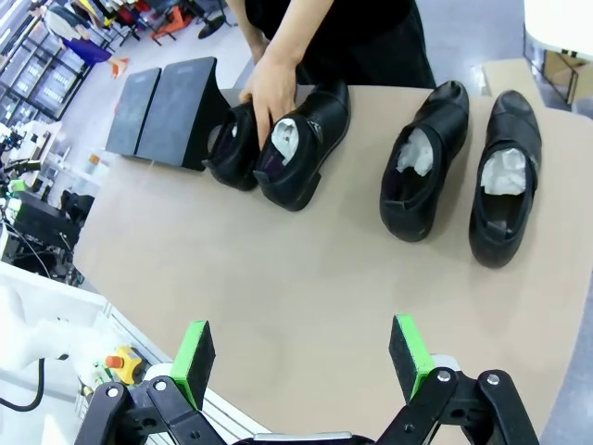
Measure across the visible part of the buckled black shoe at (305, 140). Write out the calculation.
True span ~ 9.7 cm
Endpoints: (275, 124), (329, 153)
Span in pixels = sqrt((329 - 275)**2 + (153 - 124)**2) = 61 px
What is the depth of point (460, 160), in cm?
44.2
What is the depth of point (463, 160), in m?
0.440
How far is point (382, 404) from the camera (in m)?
0.382
